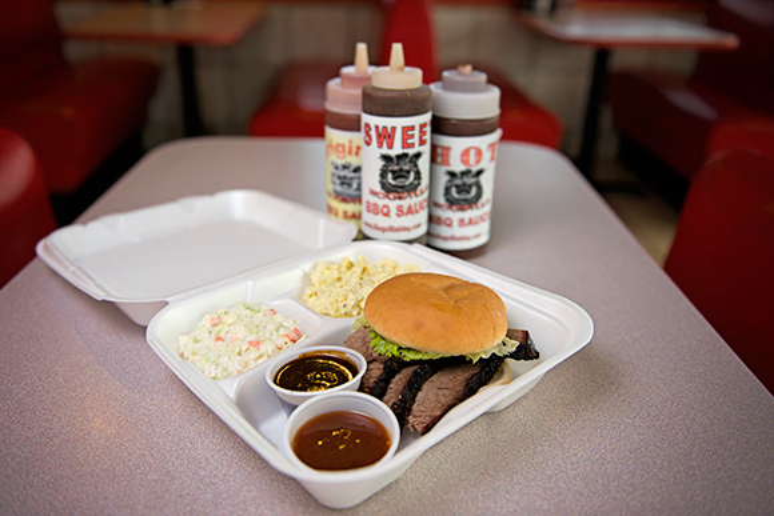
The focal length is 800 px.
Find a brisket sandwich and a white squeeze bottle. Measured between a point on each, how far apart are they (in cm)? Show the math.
Brisket sandwich: pixel (434, 344), depth ≈ 54.5 cm
White squeeze bottle: pixel (395, 152), depth ≈ 68.2 cm
Gap in the image plane ≈ 15.2 cm
Depth gap = 68.2 - 54.5 = 13.7 cm
Straight-line distance = √(gap in the image plane² + depth gap²) = √(15.2² + 13.7²) = 20.5 cm
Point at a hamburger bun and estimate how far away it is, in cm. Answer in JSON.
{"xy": [437, 314], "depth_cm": 55.5}
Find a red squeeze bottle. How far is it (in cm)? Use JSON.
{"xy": [463, 162], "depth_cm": 71.0}
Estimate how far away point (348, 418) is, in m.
0.524
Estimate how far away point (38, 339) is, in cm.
63.7
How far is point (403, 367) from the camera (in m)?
0.567
